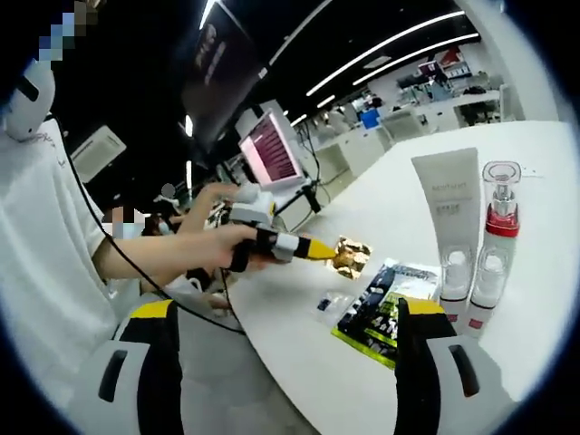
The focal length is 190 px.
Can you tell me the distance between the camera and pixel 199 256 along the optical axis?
288 mm

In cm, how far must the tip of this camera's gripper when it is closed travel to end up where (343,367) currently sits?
15.2

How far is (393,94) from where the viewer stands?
405.8 cm

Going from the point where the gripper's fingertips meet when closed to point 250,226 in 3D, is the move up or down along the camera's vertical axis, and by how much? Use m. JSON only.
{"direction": "up", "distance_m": 0.043}

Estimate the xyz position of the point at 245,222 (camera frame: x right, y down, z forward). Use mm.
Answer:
(-70, 7, 316)

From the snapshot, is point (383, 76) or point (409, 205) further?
point (383, 76)

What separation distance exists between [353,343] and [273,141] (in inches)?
22.54

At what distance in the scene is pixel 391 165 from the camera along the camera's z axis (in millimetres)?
701

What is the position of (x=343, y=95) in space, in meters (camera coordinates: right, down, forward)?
(1.604, -3.509, 4.510)

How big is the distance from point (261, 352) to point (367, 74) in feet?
20.933

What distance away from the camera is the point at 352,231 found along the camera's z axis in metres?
0.457

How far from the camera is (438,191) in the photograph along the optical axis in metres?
0.122

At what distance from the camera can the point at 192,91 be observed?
25.01 inches

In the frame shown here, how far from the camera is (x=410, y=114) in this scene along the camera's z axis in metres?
1.388

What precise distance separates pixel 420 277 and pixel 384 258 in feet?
0.299

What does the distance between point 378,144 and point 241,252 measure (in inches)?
100.91

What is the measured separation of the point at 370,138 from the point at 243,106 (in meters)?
2.322

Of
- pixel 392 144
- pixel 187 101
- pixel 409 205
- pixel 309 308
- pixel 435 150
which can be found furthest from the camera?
pixel 392 144

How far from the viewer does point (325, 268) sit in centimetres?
39.0

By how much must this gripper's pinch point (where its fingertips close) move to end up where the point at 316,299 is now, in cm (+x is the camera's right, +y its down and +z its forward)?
(4.3, 9.1, 19.5)

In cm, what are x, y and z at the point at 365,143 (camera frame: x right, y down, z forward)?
(110.5, -104.9, 239.2)

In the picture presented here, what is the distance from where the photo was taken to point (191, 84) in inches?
23.75

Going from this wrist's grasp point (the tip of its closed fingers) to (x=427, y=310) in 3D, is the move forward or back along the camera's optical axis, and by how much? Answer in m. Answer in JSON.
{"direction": "back", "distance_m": 0.051}

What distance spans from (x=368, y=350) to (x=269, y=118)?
599 mm

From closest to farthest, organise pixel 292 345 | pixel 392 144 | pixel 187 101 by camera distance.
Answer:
pixel 292 345 → pixel 187 101 → pixel 392 144

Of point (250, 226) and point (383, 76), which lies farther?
point (383, 76)
